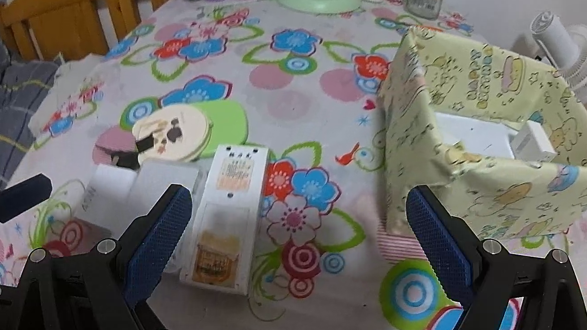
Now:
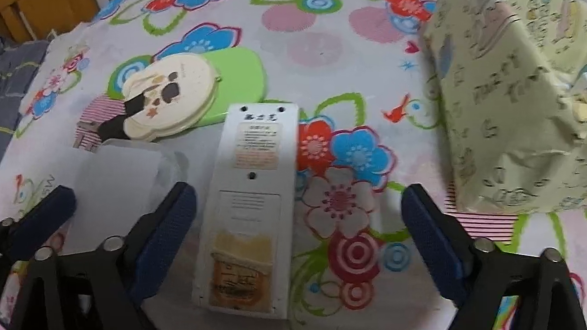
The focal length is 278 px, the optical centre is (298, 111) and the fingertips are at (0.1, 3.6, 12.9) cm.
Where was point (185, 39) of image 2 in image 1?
[186, 88]
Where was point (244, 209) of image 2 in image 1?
[223, 217]
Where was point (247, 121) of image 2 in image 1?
[230, 157]
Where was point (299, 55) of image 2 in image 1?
[275, 110]
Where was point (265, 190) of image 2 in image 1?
[239, 205]
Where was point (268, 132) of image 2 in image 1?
[244, 166]
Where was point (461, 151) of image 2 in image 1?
[388, 186]
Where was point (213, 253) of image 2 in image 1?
[199, 244]
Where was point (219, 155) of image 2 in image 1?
[208, 179]
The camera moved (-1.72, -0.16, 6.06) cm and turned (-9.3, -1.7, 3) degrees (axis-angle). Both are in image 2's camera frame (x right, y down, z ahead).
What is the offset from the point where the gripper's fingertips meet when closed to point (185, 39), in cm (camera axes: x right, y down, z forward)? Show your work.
Match in image 1: (186, 88)
Lens distortion: small
With the camera's turn undone = (186, 88) rotated by (9.3, 1.7, -3) degrees = (191, 48)
Shift in y = 48 - 39 = 9 px, too small to triangulate
Estimated depth ~ 24.8 cm
Right of the camera ~ -11.0 cm
Down from the camera ~ -6.9 cm
Offset = (right, down, depth) - fingertips = (-11.0, -6.9, 24.8) - (0.1, 3.6, 12.9) = (-11.1, -10.5, 11.9) cm
Would the fingertips close on that exact spot? no
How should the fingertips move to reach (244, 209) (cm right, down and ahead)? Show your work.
Match in image 1: (223, 217)
Lens distortion: too large to triangulate
Estimated depth ~ 12.6 cm
Right of the camera ~ -2.6 cm
Down from the camera ~ 4.7 cm
Offset = (right, down, depth) - fingertips = (-2.6, 4.7, 12.6) - (0.1, 3.6, 12.9) = (-2.7, 1.1, -0.3) cm
Would the fingertips close on that exact spot? maybe
